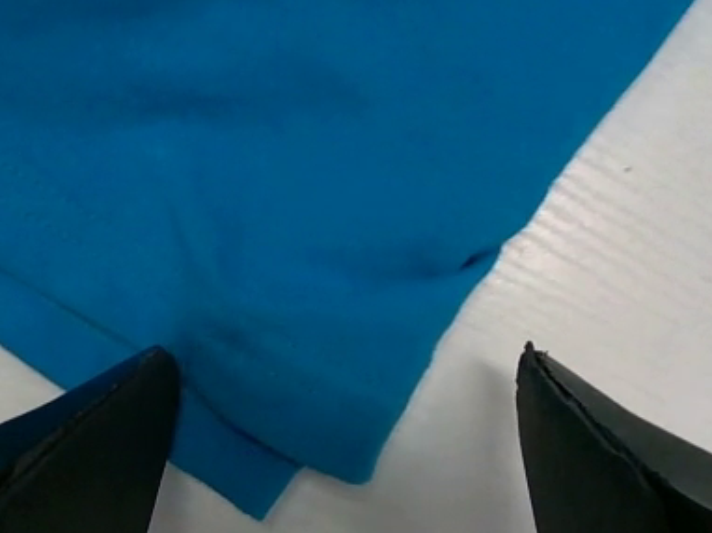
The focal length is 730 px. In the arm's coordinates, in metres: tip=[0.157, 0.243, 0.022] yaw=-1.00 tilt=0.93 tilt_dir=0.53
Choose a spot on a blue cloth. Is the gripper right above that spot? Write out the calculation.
Blue cloth: pixel (220, 97)
Where the gripper would land: (346, 366)
Gap right in the picture ≈ -0.028 m
Gap up in the picture ≈ 0.057 m
Picture right, in the arm's axes = (cos(yaw), sin(yaw)) = (cos(-1.00), sin(-1.00)) = (0.540, -0.841)
Picture up, in the arm's axes = (-sin(yaw), cos(yaw)) = (0.841, 0.540)
Move = gap right × picture right + gap up × picture up = -0.028 × (0.540, -0.841) + 0.057 × (0.841, 0.540) = (0.033, 0.054) m
Goal = tip + move = (0.157, 0.243) + (0.033, 0.054) = (0.190, 0.297) m
Distance to move = √(0.033² + 0.054²) = 0.063 m
Lined up (within 0.02 m)? 0.063 ≥ 0.02, so no
